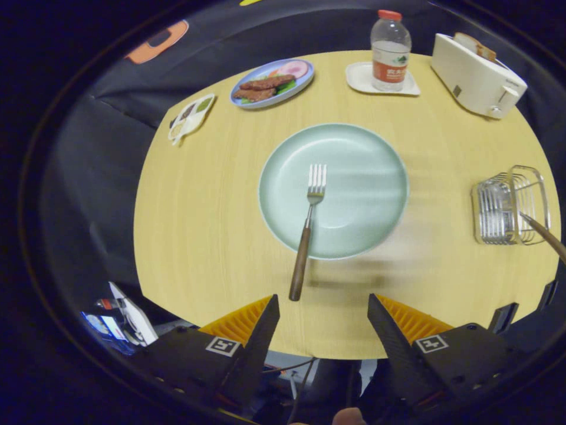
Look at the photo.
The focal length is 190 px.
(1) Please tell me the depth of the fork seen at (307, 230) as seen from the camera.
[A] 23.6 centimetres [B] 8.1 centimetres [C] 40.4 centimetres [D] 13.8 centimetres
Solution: A
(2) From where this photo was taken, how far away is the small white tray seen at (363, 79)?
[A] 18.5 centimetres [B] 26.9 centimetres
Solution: B
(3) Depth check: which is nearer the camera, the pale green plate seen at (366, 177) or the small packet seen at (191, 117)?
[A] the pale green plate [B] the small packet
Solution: A
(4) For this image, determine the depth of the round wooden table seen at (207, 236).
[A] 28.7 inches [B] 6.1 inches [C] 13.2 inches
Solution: C
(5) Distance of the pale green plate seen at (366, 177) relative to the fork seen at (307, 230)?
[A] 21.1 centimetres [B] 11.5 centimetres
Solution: B
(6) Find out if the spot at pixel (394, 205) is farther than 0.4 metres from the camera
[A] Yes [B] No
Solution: B
